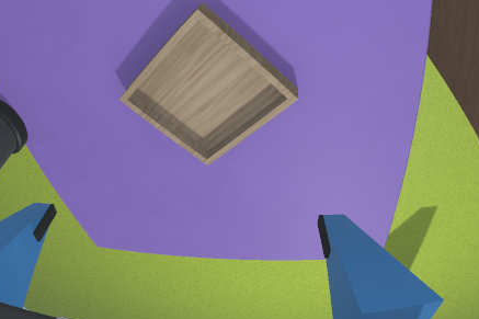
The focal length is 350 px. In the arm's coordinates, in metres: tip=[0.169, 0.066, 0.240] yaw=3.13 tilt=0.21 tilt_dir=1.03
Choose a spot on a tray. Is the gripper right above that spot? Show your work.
Tray: pixel (208, 88)
Spot straight below the gripper: (247, 1)
Error right in the picture ≈ -0.038 m
Error up in the picture ≈ -0.089 m
Picture right, in the arm's axes = (cos(yaw), sin(yaw)) = (cos(3.13), sin(3.13)) = (-1.000, 0.012)
Picture up, in the arm's axes = (-sin(yaw), cos(yaw)) = (-0.012, -1.000)
Move = error right × picture right + error up × picture up = -0.038 × (-1.000, 0.012) + (-0.089) × (-0.012, -1.000) = (0.039, 0.089) m
New position = tip + move = (0.169, 0.066) + (0.039, 0.089) = (0.208, 0.155) m
Distance to move = √(0.039² + 0.089²) = 0.097 m
Lined up (within 0.02 m)? 0.097 ≥ 0.02, so no
